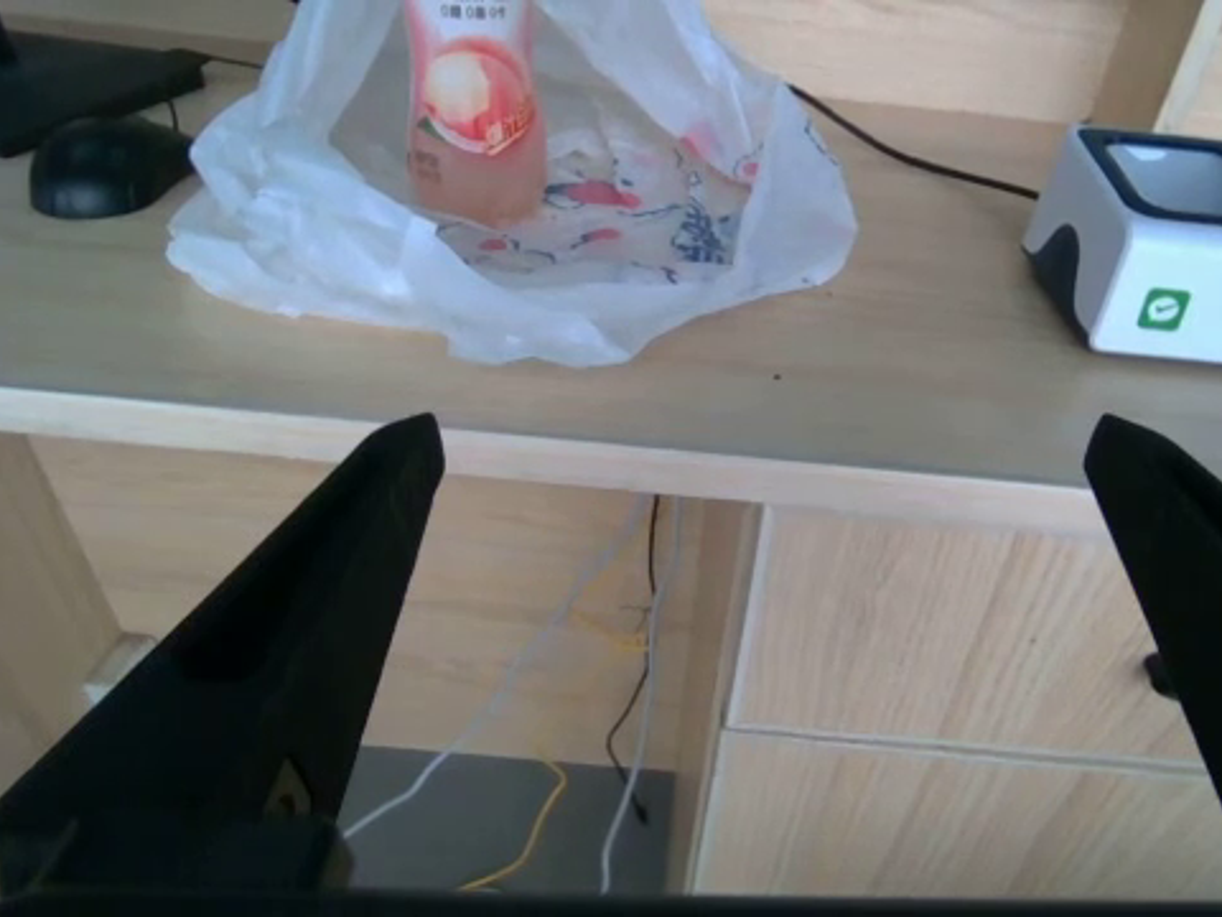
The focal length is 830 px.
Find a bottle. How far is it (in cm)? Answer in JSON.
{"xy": [474, 113], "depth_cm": 38.0}
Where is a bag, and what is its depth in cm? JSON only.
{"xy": [696, 220], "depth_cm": 38.9}
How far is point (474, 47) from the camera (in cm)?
36.3
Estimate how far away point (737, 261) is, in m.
0.34
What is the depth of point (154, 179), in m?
0.40
